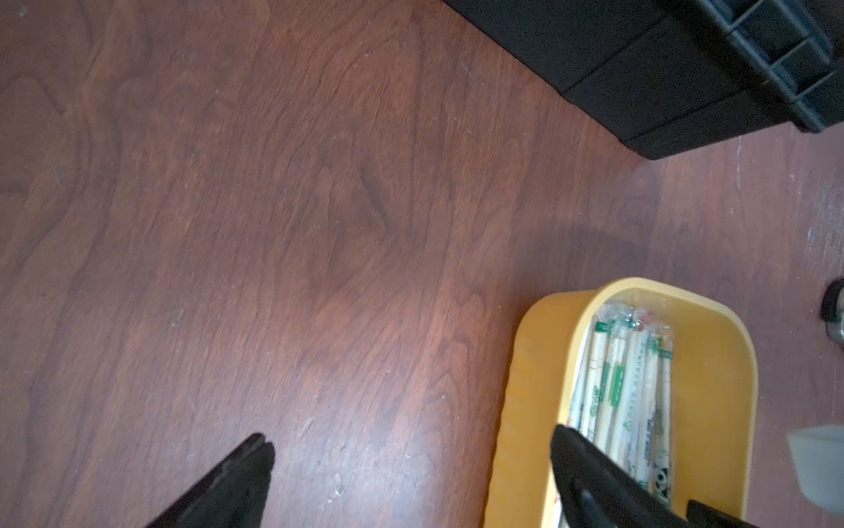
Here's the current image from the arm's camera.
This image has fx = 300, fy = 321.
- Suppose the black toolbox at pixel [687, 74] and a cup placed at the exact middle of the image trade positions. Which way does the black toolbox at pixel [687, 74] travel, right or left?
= left
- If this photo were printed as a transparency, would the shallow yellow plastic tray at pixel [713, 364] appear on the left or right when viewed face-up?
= right
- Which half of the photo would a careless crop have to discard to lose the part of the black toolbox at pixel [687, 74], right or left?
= right
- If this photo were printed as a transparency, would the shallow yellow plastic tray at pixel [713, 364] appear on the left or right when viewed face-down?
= left
